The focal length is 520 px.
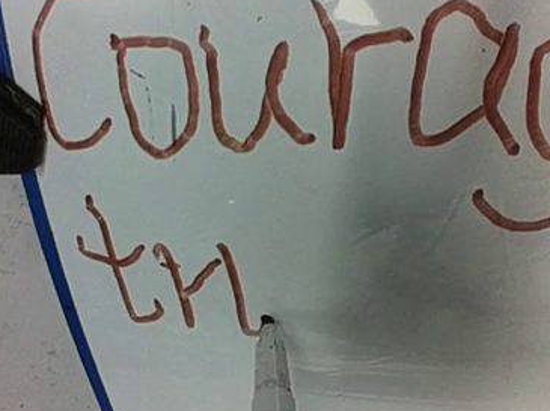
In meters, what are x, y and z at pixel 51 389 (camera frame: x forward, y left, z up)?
(0.243, 0.117, -0.096)

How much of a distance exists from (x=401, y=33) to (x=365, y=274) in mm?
60

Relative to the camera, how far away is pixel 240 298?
0.143m

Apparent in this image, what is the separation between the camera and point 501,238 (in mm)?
115

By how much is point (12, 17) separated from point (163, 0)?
45 millimetres

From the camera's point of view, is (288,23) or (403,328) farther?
(403,328)

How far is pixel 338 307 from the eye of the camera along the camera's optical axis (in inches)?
5.36

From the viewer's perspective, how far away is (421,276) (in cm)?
12.5

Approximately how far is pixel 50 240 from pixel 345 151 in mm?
96

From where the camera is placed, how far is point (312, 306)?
0.453ft

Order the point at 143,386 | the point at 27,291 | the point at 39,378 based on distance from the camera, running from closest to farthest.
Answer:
the point at 143,386 < the point at 39,378 < the point at 27,291

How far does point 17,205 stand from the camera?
0.312m

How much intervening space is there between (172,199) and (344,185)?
0.147 feet

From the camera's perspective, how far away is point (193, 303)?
0.149 metres

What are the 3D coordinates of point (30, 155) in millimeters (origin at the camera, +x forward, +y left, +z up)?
(133, 68, 14)

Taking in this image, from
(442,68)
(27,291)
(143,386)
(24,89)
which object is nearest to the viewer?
(442,68)

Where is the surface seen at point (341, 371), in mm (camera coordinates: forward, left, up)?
(147, -20, -49)

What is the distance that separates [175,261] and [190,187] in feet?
0.081

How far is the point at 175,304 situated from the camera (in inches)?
5.95

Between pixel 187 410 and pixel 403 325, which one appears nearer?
pixel 403 325

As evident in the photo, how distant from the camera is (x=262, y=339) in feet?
0.437

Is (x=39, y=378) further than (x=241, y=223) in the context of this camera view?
Yes

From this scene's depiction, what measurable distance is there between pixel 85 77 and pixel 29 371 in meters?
0.196
